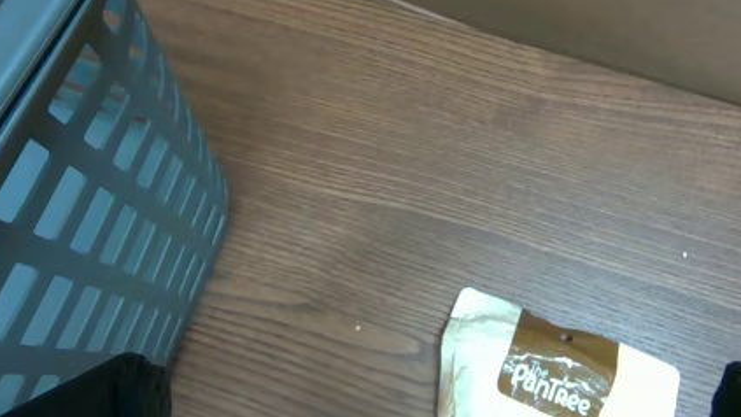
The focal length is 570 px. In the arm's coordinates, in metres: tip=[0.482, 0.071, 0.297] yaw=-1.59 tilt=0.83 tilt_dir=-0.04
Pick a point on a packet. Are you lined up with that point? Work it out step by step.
Packet: at (556, 402)
Where the gripper would land, going straight down: (416, 406)
Gap right in the picture ~ 0.088 m
Gap up in the picture ~ 0.003 m
Picture right, in the arm's axes = (cos(yaw), sin(yaw)) = (cos(-1.59), sin(-1.59)) = (-0.019, -1.000)
Picture up, in the arm's axes = (-sin(yaw), cos(yaw)) = (1.000, -0.019)
Move = gap right * picture right + gap up * picture up = 0.088 * (-0.019, -1.000) + 0.003 * (1.000, -0.019) = (0.001, -0.088) m
Goal = tip + move = (0.482, 0.071) + (0.001, -0.088) = (0.483, -0.017) m
Length of the move = sqrt(0.001**2 + (-0.088)**2) = 0.088 m
Lined up (within 0.02 m)? 0.088 >= 0.02, so no
